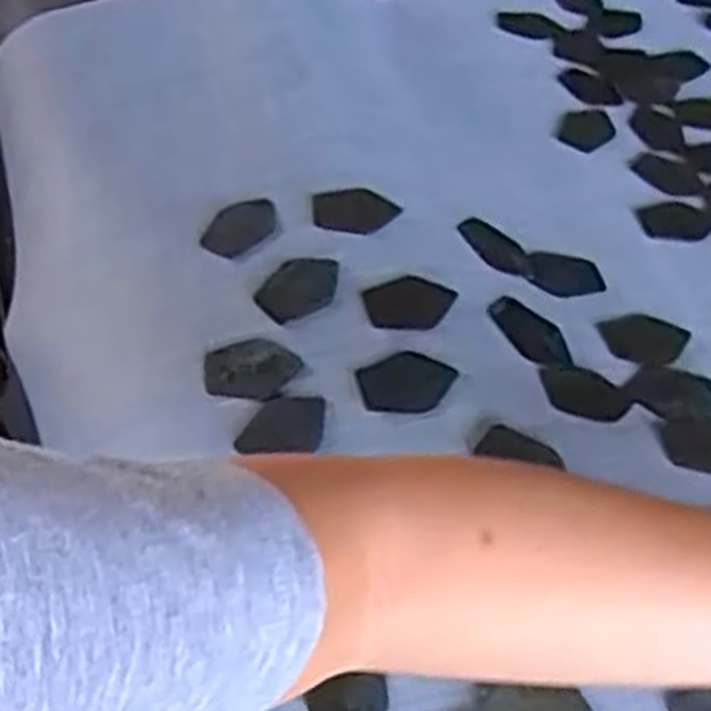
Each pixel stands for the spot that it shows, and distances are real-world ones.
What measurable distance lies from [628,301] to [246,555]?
0.453 m

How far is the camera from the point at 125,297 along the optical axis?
61.2 cm

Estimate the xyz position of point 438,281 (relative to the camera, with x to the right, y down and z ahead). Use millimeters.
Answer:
(50, -45, 617)

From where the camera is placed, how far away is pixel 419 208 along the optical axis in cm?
66.1

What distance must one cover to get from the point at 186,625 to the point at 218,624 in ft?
0.040

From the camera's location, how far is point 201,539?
0.834 ft

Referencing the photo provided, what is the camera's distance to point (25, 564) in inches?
8.00

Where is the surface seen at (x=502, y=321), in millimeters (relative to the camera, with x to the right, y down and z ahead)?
(87, -20, 610)

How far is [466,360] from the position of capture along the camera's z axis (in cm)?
58.2

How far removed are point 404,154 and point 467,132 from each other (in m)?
0.067

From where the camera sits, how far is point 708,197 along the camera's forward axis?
0.743 meters

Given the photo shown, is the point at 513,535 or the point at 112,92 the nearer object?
the point at 513,535

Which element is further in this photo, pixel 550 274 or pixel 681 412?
pixel 550 274

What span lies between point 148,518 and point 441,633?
142 mm

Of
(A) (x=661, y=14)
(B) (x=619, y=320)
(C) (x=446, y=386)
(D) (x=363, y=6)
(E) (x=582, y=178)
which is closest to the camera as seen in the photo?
(C) (x=446, y=386)

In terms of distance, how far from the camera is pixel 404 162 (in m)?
0.683

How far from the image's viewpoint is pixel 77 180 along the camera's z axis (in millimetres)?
684

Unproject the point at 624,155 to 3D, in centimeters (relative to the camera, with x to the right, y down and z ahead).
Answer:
(19.9, -14.9, 76.9)

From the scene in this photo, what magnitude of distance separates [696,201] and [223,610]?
0.586m

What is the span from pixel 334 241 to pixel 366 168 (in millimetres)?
71

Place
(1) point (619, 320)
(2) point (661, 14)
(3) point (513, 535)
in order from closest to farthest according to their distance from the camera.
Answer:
(3) point (513, 535) < (1) point (619, 320) < (2) point (661, 14)

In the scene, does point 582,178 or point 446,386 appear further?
point 582,178

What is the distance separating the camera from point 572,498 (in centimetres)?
36.1
